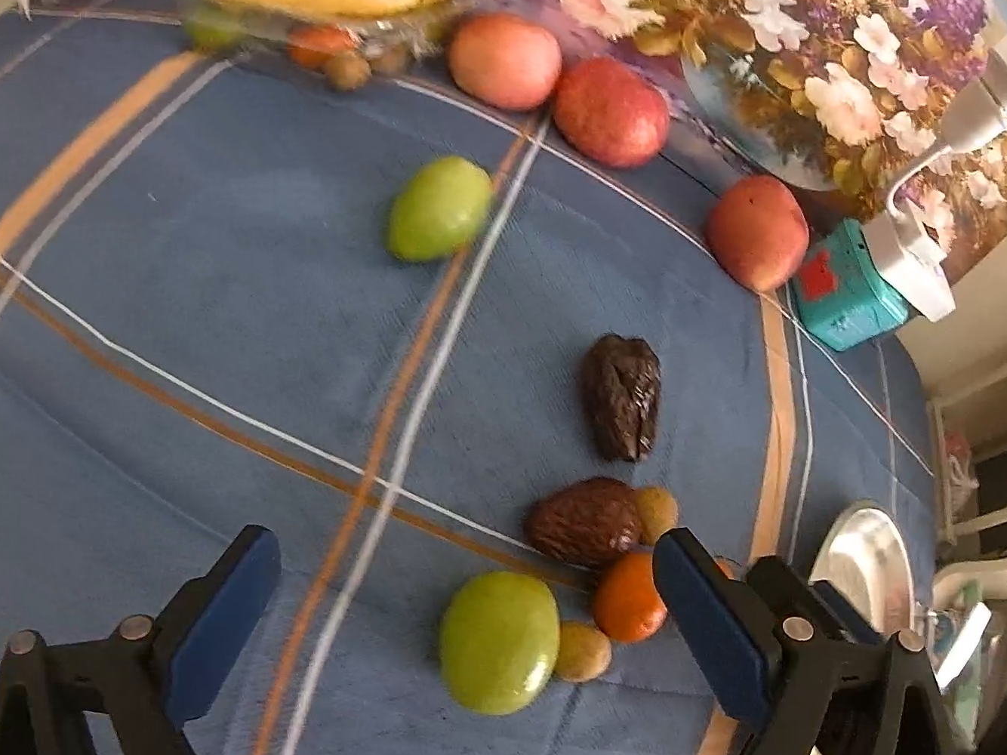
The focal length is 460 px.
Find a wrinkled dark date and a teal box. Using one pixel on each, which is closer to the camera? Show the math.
Wrinkled dark date: at (621, 371), depth ≈ 18.3 cm
Teal box: at (843, 300), depth ≈ 26.2 cm
Comparison: 18.3 < 26.2
Closer to the camera: wrinkled dark date
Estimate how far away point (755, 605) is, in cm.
6.9
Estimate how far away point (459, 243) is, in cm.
19.2
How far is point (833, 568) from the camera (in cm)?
22.7
